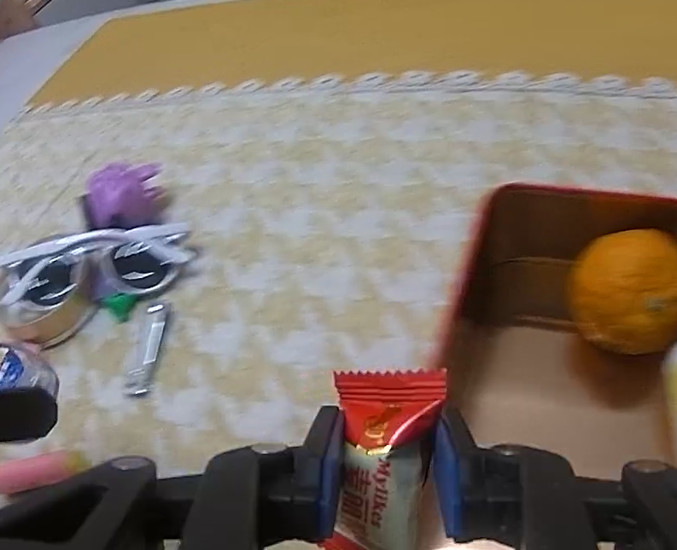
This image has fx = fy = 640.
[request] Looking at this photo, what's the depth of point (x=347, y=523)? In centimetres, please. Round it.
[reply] roughly 13 centimetres
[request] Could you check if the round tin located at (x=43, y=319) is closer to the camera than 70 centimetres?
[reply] yes
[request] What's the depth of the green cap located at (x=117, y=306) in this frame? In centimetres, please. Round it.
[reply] roughly 36 centimetres
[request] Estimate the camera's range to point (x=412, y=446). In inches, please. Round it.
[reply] roughly 5 inches
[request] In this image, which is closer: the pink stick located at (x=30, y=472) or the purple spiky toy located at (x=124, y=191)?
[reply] the pink stick
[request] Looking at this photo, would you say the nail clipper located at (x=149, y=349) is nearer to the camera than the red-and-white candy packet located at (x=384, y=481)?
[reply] no
